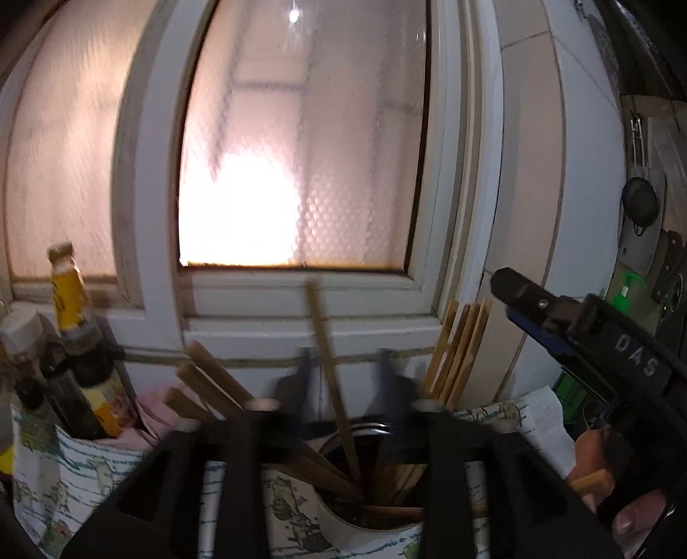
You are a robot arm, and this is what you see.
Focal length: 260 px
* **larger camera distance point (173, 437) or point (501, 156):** point (501, 156)
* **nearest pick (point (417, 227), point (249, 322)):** point (249, 322)
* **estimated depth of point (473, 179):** 11.2 inches
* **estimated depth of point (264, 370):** 10.8 inches
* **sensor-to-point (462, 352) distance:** 6.5 inches
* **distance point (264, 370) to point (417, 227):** 10.8 inches
